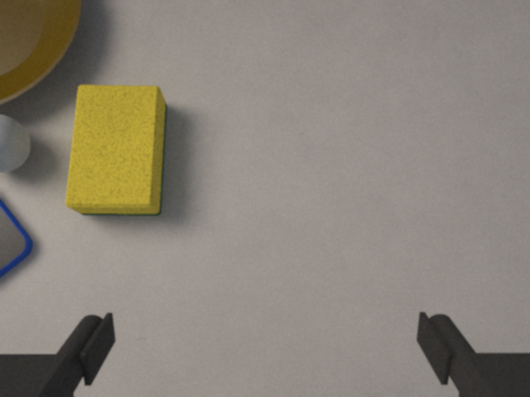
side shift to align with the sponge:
Left 98 mm
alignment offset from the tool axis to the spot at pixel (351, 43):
Right 68 mm, up 103 mm
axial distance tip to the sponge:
159 mm
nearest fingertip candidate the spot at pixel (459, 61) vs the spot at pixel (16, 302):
The spot at pixel (16, 302)
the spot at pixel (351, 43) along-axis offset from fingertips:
240 mm
